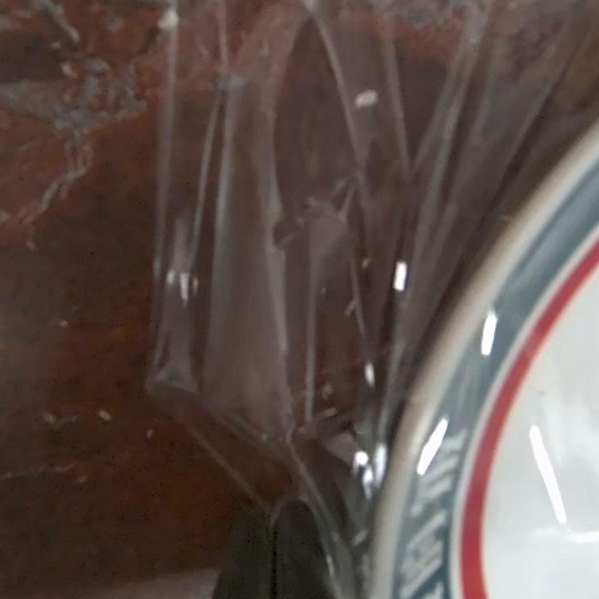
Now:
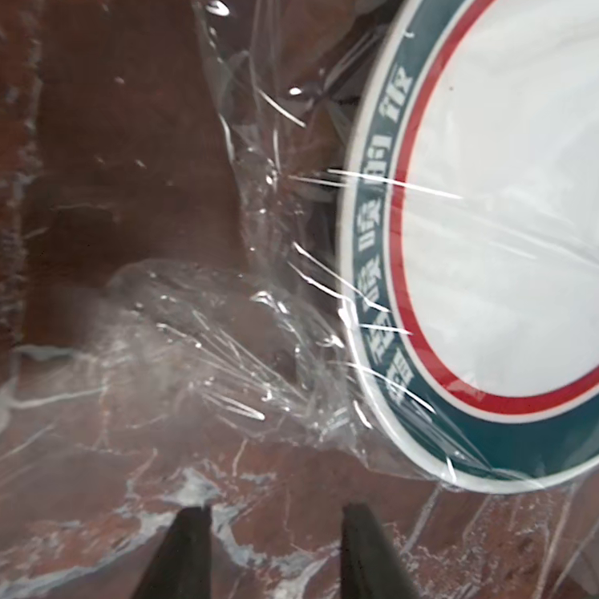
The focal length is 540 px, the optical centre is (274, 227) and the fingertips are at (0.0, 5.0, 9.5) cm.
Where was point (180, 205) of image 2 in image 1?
[167, 456]
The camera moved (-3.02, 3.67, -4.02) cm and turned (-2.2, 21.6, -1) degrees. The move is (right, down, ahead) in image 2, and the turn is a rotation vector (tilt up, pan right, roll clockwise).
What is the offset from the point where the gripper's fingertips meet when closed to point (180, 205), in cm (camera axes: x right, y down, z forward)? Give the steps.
Same point in image 1: (167, 456)
Lens distortion: small
Corrected for the turn = (167, 456) rotated by (2.2, -21.6, 1) degrees = (-75, 463)
Disparity in y = 463 - 205 = 258 px
Pixels from centre = 463 - 227 = 236 px
Depth = (focal length * move down - pixels from centre * move ahead) / disparity = (540 * 3.67 - 236 * (-4.02)) / 258 = (1981.8 - (-948.72)) / 258 = 2930.52 / 258 = 11.4 cm
Right of the camera = (x - centre x) * depth / focal length = (180 - 274) * 11.4 / 540 = -2.0 cm
Down from the camera = (y - centre y) * depth / focal length = (205 - 227) * 11.4 / 540 = -0.5 cm
From the fingertips = (right, down, depth) - fingertips = (-2.0, -0.5, 11.4) - (0.0, 5.0, 9.5) = (-2.0, -5.5, 1.9) cm
Between the fingers? no
